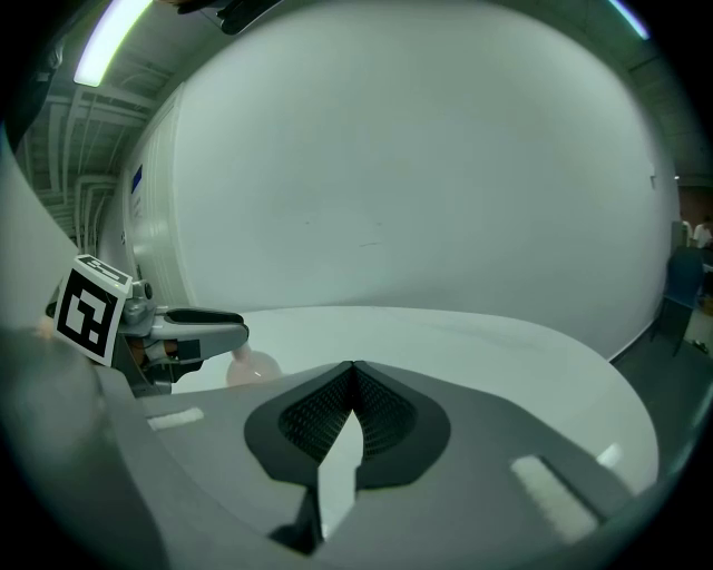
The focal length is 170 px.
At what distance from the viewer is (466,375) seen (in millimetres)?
191

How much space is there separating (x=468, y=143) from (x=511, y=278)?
386 mm

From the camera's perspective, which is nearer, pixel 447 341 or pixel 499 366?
pixel 499 366

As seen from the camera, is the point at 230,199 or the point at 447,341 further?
the point at 230,199

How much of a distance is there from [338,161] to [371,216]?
0.173 meters

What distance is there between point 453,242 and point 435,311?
18.5 cm

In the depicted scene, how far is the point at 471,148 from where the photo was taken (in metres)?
0.312

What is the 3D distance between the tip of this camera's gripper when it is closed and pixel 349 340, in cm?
22.2

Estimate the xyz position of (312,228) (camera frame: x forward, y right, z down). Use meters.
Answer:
(0.440, -0.122, -0.150)

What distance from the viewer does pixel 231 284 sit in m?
0.540

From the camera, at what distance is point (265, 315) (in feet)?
1.539

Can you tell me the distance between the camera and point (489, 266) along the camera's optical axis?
1.258 ft

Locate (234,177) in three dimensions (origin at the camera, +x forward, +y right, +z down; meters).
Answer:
(0.433, -0.409, -0.354)

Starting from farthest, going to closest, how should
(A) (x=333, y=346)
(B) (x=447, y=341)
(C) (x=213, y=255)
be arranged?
1. (C) (x=213, y=255)
2. (A) (x=333, y=346)
3. (B) (x=447, y=341)

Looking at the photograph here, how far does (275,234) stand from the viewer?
461 millimetres

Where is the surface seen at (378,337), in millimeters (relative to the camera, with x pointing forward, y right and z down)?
(311, 40, 104)

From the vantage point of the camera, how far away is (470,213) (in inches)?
14.17

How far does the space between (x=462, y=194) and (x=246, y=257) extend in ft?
2.174

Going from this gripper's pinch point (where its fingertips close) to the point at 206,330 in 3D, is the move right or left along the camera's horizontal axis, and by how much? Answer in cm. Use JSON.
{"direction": "left", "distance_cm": 13.8}

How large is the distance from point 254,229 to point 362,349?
47.4 cm

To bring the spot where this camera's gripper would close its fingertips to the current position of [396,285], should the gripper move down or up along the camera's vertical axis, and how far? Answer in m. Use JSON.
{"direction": "up", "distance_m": 0.048}

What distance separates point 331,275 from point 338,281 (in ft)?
0.080

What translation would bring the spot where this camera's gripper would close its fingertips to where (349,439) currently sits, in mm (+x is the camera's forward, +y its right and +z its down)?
(61, -3, 143)

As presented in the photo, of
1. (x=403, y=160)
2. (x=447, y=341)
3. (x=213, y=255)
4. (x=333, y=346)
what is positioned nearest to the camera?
(x=447, y=341)

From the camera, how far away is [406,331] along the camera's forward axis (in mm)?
313

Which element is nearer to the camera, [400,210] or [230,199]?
[400,210]

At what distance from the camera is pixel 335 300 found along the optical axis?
481 millimetres
